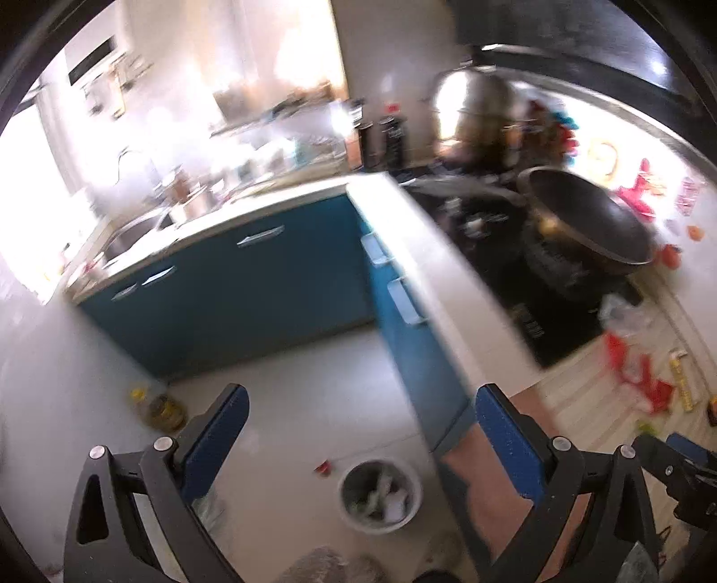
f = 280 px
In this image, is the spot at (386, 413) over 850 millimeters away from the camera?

yes

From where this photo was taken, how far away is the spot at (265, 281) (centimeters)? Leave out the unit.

101.2

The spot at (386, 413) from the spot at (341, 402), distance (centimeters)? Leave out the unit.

20.8

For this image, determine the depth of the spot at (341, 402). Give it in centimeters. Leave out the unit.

116.6

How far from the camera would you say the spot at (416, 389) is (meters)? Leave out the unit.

0.797

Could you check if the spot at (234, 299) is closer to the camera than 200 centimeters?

yes

